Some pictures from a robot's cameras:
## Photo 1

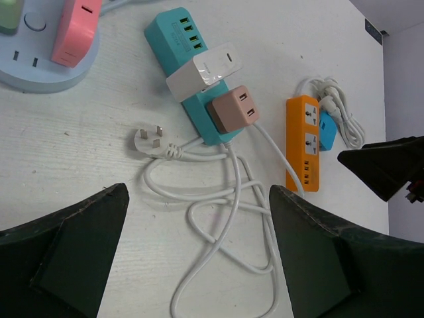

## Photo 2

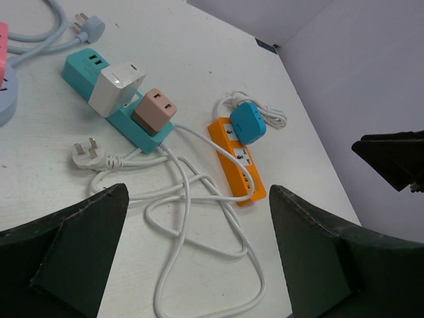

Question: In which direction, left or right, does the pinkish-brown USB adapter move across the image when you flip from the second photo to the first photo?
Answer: right

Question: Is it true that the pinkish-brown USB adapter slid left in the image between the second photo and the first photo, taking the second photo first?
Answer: no

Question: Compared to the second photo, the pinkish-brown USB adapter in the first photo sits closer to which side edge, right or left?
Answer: right

